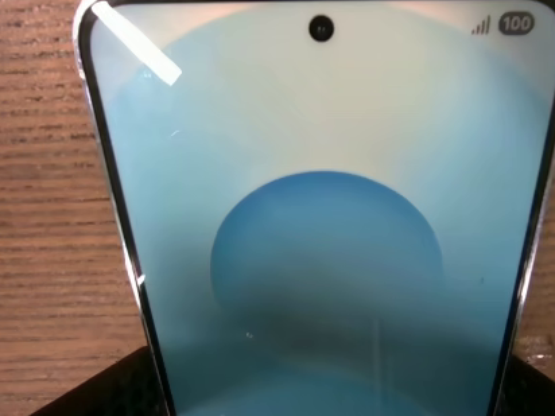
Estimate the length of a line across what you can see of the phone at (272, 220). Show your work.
Physical span ≈ 7.2 cm
Edge pixels: (117, 220), (539, 220)
Apparent span = 539 − 117 = 422 px
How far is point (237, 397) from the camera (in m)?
0.090
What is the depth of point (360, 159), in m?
0.069
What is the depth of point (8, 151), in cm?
8.1
